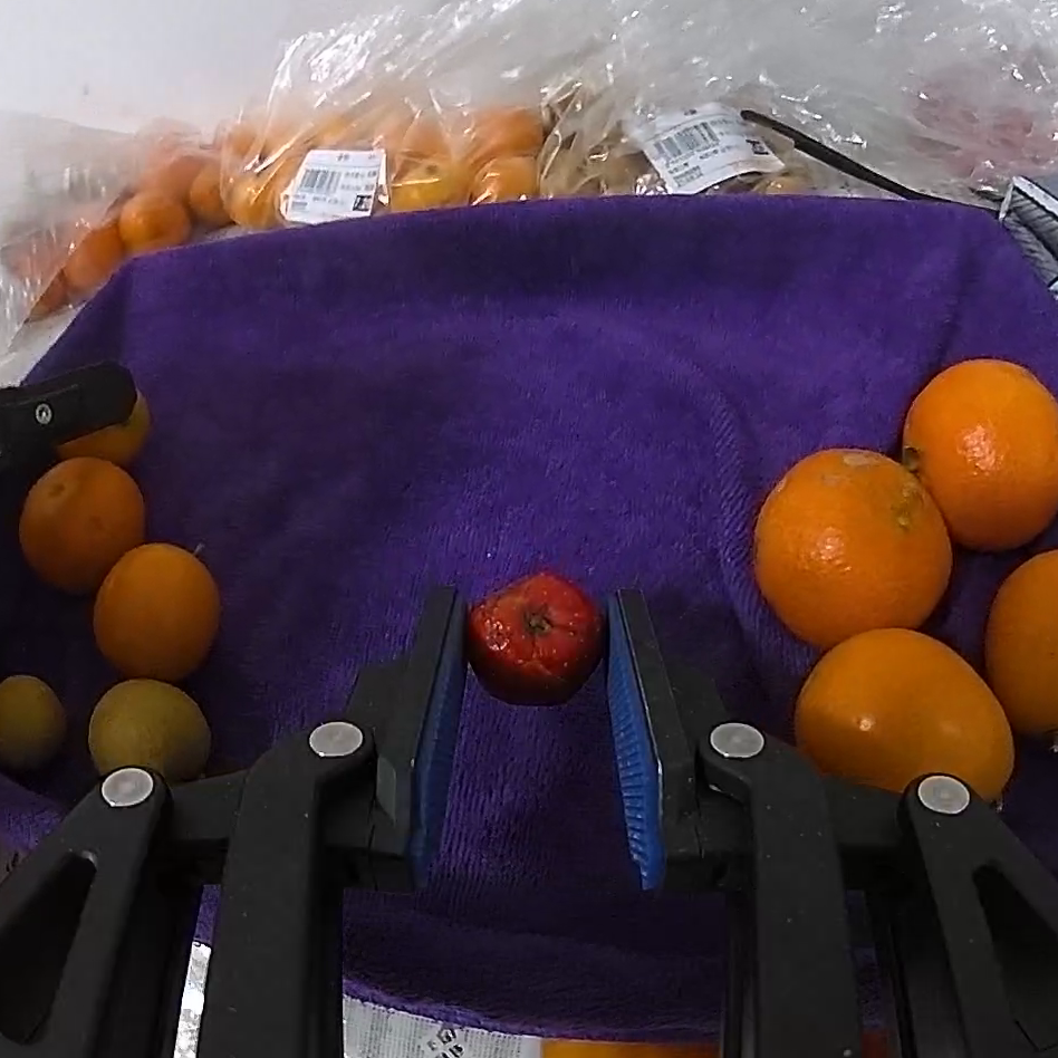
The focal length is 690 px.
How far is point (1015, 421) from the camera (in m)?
0.117
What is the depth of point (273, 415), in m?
0.208
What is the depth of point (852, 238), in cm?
18.7
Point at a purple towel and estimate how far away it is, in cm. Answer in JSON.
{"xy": [523, 368], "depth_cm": 20.4}
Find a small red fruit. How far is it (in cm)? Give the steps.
Location: (535, 638)
Edge pixels: (475, 673), (599, 612)
Span in the image = √((599 - 475)² + (673 - 612)²) = 138 px
Actual span ≈ 2.3 cm
Depth = focal length · actual span / span in the image = 690 · 2.3 / 138 = 11.5 cm
